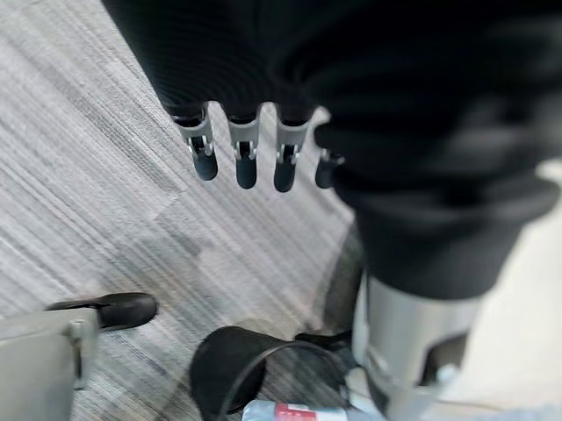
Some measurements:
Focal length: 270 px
**Which is further into the scene, the surface at [274, 215] or the surface at [143, 292]?**
the surface at [274, 215]

**Between the surface at [219, 288] and the surface at [143, 292], what's the distance (centimetres)?**
13.8 cm

**What depth does the camera see the surface at [33, 35] at (centimetres)?**
47.0 cm

